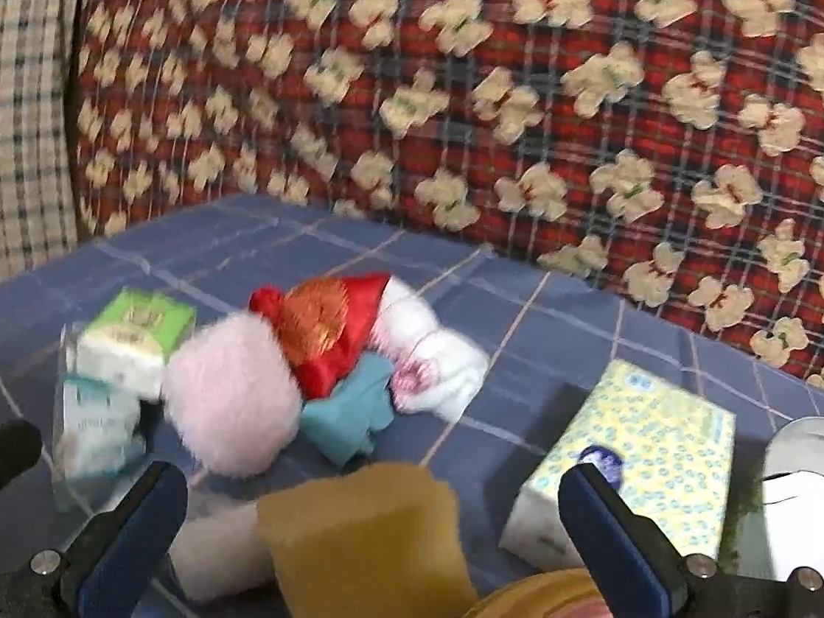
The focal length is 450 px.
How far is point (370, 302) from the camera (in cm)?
25.5
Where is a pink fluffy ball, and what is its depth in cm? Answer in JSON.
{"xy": [230, 400], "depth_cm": 20.4}
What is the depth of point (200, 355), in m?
0.204
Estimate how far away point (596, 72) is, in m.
0.337
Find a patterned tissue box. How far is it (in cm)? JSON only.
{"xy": [632, 462], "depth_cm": 17.0}
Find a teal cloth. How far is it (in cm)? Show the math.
Pixel: (351, 415)
Edge pixels: (315, 447), (388, 385)
Apparent size = sqrt((388 - 315)^2 + (447 - 385)^2) = 96 px
Physical size: about 5.3 cm
Depth = focal length * physical size / apparent size = 450 * 5.3 / 96 = 24.8 cm
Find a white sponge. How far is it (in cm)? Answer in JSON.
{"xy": [222, 547], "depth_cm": 15.4}
